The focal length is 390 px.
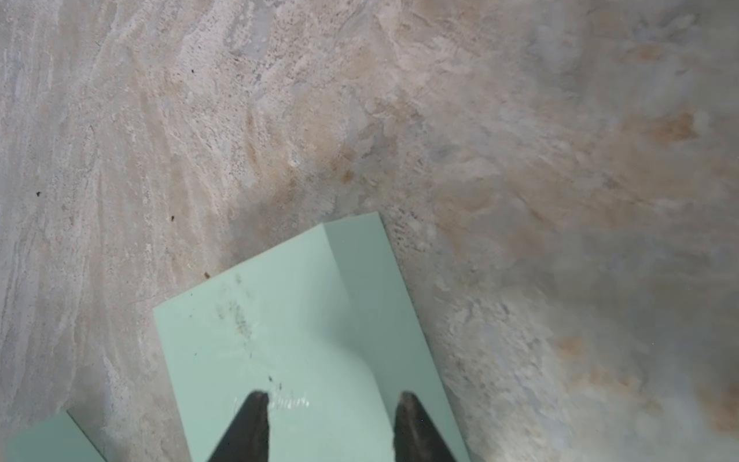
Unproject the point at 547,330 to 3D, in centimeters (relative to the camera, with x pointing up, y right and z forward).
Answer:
(-2.7, 5.1, 12.3)

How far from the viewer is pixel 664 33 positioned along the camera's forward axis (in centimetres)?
10.1

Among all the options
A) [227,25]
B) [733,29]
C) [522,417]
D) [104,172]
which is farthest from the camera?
[104,172]

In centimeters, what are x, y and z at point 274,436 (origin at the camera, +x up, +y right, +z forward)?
(-6.0, -3.1, 12.6)

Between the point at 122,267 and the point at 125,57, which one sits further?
the point at 122,267

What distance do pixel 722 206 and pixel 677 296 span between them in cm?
2.3

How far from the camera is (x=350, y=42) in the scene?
5.53 inches

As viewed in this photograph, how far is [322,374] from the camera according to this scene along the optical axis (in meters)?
0.12

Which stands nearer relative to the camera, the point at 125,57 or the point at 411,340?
the point at 411,340

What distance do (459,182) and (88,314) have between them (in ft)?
0.86

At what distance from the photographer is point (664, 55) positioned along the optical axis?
10.1cm

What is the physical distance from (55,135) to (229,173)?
0.18m

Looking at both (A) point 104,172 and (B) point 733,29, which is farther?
(A) point 104,172

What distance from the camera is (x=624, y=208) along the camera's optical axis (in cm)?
11.0

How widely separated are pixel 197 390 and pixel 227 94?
117 mm

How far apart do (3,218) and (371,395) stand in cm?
38.3

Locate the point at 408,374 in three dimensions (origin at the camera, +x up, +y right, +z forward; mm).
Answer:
(-40, 11, 123)

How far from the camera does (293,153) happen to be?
15.8 centimetres

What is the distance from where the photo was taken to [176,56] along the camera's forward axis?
0.19 metres

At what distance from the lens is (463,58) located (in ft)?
0.40

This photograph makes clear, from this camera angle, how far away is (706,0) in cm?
9.6

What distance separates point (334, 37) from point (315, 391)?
0.378 feet

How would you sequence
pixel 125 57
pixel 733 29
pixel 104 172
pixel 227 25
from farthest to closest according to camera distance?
pixel 104 172, pixel 125 57, pixel 227 25, pixel 733 29
